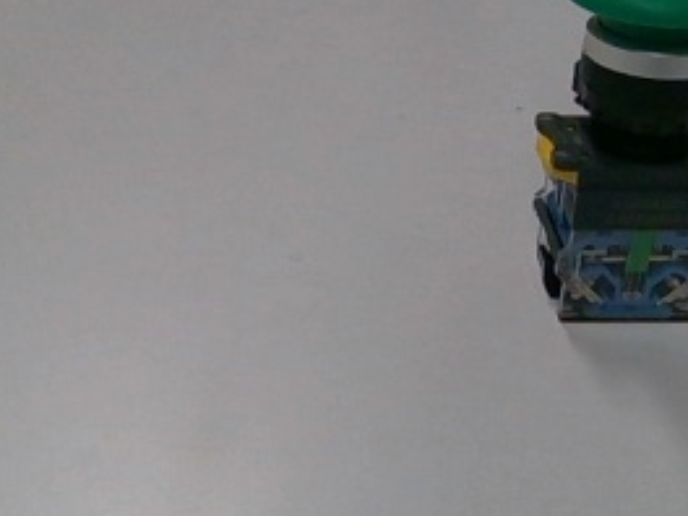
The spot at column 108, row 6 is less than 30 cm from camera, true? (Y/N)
N.
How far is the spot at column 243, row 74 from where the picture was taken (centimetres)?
About 36.6 cm.
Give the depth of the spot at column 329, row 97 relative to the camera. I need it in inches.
About 13.8 in.
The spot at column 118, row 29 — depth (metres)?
About 0.397 m.
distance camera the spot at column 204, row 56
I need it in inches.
About 14.9 in.
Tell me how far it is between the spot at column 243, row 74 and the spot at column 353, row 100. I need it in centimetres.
About 4.4 cm.
